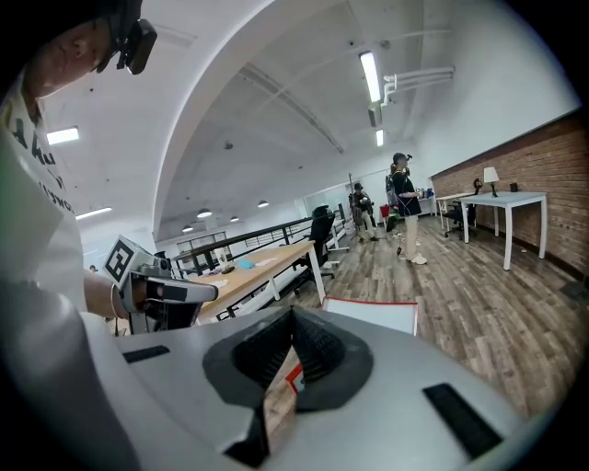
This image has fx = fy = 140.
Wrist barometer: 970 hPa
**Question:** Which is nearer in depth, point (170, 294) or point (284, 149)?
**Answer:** Point (170, 294) is nearer.

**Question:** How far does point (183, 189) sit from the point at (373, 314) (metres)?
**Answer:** Estimated: 5.63 m.

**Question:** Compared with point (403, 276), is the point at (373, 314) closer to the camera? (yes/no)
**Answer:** yes

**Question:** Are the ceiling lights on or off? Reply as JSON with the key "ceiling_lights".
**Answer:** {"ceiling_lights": "on"}

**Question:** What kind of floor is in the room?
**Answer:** Wood-look plank flooring

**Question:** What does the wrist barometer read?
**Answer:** The wrist barometer reads 970 hPa.

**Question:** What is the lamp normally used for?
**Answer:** Giving light

